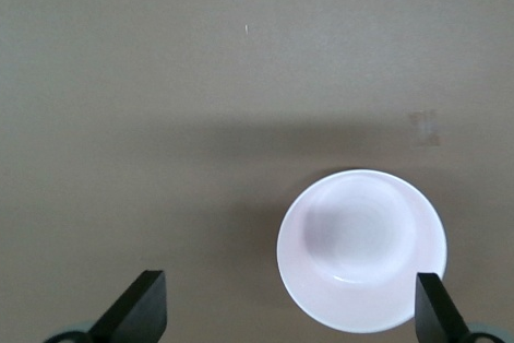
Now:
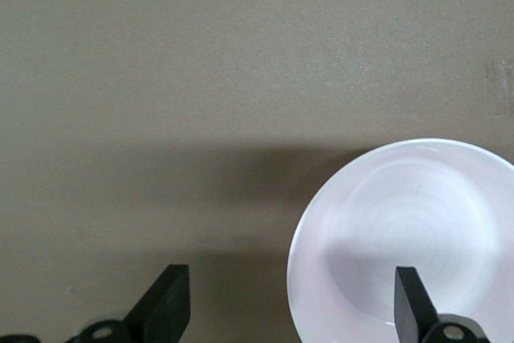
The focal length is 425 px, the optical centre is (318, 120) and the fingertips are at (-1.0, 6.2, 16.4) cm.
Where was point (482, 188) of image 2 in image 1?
[405, 198]
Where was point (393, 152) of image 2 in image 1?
[348, 174]
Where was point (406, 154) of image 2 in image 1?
[357, 174]
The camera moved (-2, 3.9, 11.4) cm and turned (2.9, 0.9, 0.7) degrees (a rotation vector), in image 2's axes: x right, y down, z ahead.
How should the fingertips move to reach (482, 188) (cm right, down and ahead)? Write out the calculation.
Match in image 1: (405, 198)
Lens distortion: small
Corrected for the turn = (405, 198) rotated by (-2.9, -0.9, -0.7) degrees = (400, 219)
Parallax in x = 400 - 482 = -82 px
Pixels from centre = 400 - 318 = 82 px
Depth = (focal length * move right - pixels from centre * move ahead) / parallax = (425 * (-2) - 82 * 11.4) / (-82) = (-850 - 934.8) / (-82) = -1784.8 / (-82) = 21.8 cm
Right of the camera = (x - centre x) * depth / focal length = (482 - 318) * 21.8 / 425 = 8.4 cm
Down from the camera = (y - centre y) * depth / focal length = (188 - 120) * 21.8 / 425 = 3.5 cm
From the fingertips = (right, down, depth) - fingertips = (8.4, 3.5, 21.8) - (-1.0, 6.2, 16.4) = (9.4, -2.7, 5.4) cm
Would the fingertips close on that exact spot? no
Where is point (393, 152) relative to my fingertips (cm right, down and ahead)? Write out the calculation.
Match in image 1: (348, 174)
Lens distortion: small
Corrected for the turn = (348, 174) rotated by (-2.9, -0.9, -0.7) degrees = (342, 196)
Parallax in x = 342 - 393 = -51 px
Pixels from centre = 342 - 318 = 24 px
Depth = (focal length * move right - pixels from centre * move ahead) / parallax = (425 * (-2) - 24 * 11.4) / (-51) = (-850 - 273.6) / (-51) = -1123.6 / (-51) = 22.0 cm
Right of the camera = (x - centre x) * depth / focal length = (393 - 318) * 22.0 / 425 = 3.9 cm
Down from the camera = (y - centre y) * depth / focal length = (152 - 120) * 22.0 / 425 = 1.7 cm
From the fingertips = (right, down, depth) - fingertips = (3.9, 1.7, 22.0) - (-1.0, 6.2, 16.4) = (4.9, -4.5, 5.6) cm
Would the fingertips close on that exact spot? no
